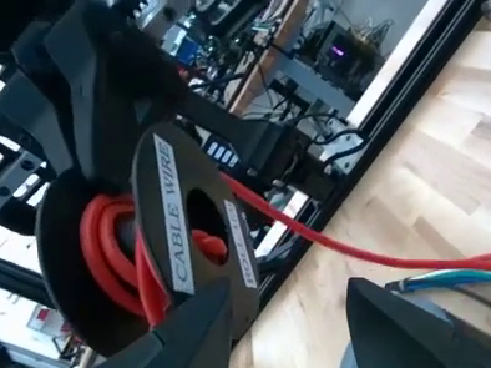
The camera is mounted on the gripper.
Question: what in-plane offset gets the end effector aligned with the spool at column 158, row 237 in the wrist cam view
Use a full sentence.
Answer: The sideways and vertical offset from the gripper's axis to the spool at column 158, row 237 is 3.5 centimeters to the left and 1.6 centimeters up.

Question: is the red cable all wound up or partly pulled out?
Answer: partly pulled out

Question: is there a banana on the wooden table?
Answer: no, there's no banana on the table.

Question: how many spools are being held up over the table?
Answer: there's just one spool.

